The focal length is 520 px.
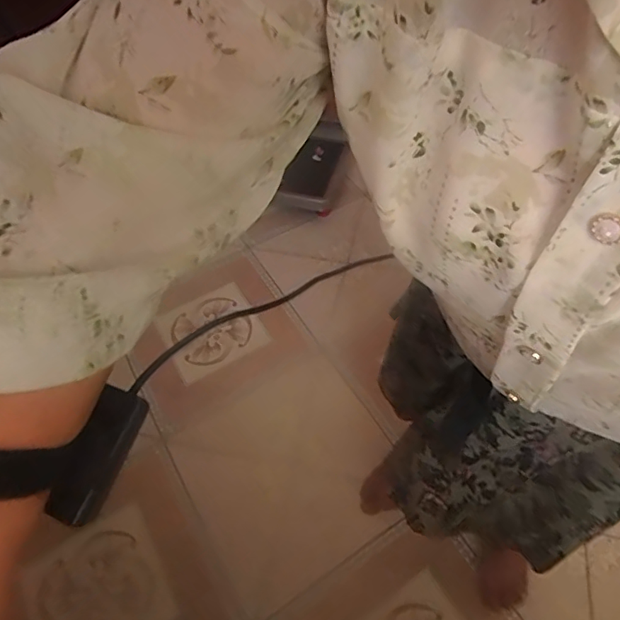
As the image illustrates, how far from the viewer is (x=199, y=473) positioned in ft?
4.022

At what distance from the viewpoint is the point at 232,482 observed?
122.9 cm

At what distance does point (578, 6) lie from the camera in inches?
6.54

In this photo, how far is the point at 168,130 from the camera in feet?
0.686

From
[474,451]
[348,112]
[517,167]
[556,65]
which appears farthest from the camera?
[474,451]

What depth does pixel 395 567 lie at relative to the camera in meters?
1.063

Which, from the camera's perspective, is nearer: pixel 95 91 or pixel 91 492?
pixel 95 91

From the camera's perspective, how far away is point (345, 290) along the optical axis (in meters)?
1.417

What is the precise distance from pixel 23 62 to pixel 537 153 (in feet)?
0.697

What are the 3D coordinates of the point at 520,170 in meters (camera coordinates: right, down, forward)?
(0.088, -0.059, 0.210)

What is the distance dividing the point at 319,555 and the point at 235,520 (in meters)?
0.198

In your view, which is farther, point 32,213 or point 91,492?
point 91,492

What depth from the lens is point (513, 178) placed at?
0.214m

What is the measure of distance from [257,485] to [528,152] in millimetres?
1136

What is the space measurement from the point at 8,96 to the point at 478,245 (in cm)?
20.7

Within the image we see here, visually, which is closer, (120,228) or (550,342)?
(120,228)

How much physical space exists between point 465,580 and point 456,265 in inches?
38.04

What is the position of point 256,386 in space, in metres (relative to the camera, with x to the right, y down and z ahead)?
(-0.130, 0.187, 1.341)

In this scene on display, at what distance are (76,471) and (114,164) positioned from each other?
0.536 ft

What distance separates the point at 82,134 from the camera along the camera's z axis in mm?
207

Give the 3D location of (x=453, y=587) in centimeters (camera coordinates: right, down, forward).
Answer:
(27.5, 52.3, 103.2)

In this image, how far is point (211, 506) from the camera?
1194 mm

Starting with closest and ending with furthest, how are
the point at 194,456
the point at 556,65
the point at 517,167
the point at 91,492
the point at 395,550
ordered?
the point at 556,65 → the point at 517,167 → the point at 91,492 → the point at 395,550 → the point at 194,456
